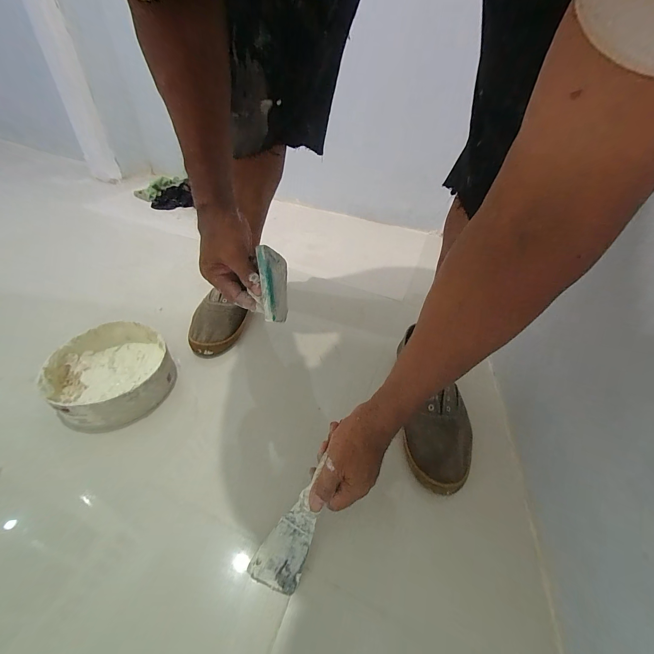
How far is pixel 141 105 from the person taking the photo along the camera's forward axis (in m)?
1.240

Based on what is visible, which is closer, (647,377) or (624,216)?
(624,216)

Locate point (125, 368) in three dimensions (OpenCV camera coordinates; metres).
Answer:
(-0.369, 0.077, 0.532)

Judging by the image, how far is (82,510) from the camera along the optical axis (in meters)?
0.577

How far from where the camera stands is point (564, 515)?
36.6 cm

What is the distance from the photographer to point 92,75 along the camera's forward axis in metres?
1.094

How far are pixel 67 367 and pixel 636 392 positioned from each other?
80.9 centimetres

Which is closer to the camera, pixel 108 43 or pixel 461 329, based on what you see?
pixel 461 329

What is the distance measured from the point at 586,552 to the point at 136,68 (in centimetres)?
188.9

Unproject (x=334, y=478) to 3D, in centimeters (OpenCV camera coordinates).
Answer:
(0.9, 17.4, 33.4)

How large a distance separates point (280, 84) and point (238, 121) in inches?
2.95

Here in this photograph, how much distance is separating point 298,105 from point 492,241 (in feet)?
1.221

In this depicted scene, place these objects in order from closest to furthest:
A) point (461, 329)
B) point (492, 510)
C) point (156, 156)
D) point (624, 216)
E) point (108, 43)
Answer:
point (624, 216) < point (461, 329) < point (492, 510) < point (108, 43) < point (156, 156)

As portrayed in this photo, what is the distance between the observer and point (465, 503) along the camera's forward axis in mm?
484

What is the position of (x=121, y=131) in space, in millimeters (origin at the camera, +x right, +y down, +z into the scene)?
(-872, -829, 1233)

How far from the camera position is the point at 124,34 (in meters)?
1.134

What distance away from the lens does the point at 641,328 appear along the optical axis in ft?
1.053

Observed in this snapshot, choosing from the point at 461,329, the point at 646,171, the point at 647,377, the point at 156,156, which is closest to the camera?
the point at 646,171

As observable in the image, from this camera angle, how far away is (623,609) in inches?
10.66

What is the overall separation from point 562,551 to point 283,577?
33.7 cm

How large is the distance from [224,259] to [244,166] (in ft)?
0.654

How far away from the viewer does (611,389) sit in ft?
1.134

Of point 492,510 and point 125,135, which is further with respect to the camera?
point 125,135
